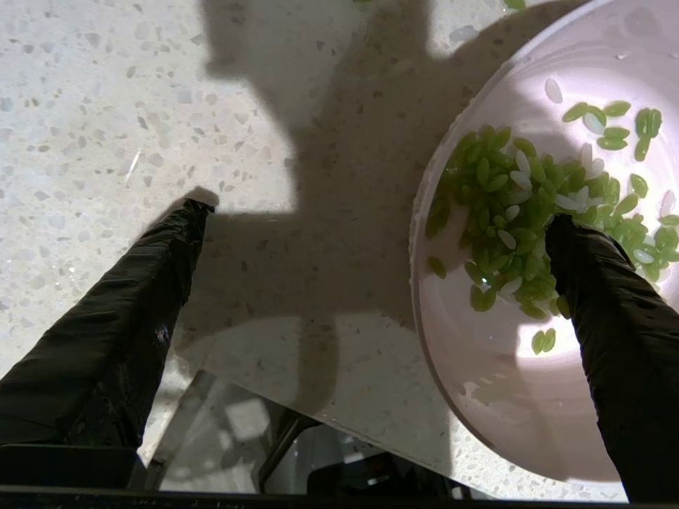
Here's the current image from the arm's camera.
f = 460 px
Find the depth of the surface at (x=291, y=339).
~17.0 cm.
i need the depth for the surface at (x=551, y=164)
~16.3 cm.
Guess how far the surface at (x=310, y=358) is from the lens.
~17.2 cm.
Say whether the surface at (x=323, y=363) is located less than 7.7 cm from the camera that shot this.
No.
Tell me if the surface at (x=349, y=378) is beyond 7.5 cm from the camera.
Yes.
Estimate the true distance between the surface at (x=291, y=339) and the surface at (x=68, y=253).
~8.3 cm.
